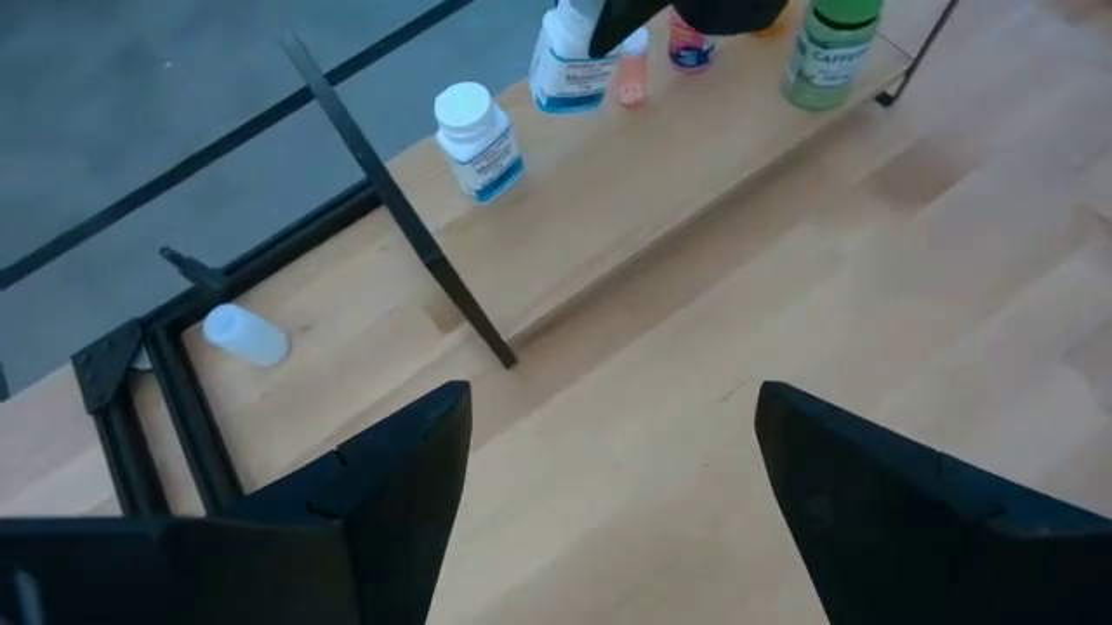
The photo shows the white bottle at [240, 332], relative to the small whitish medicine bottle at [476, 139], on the left.
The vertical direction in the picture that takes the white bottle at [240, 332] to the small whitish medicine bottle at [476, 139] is up.
